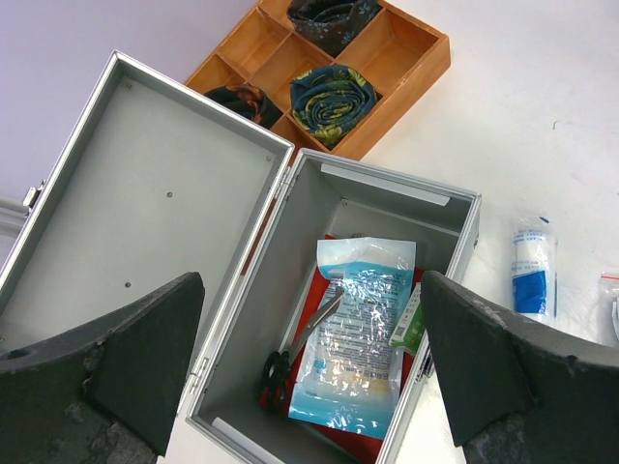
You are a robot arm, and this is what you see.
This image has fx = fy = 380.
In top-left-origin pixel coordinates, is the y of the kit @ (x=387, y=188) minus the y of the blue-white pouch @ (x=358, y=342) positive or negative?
Negative
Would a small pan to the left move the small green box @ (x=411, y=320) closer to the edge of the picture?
Yes
